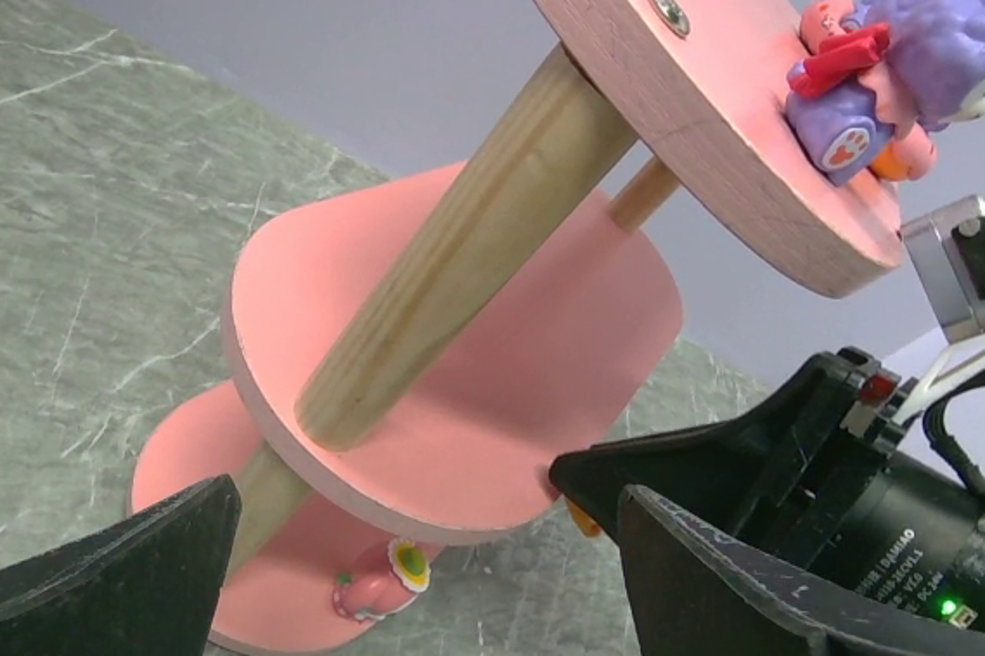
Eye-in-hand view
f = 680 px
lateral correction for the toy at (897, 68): right
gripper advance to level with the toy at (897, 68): 90 mm
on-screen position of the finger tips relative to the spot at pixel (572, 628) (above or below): above
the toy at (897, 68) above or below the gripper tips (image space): above
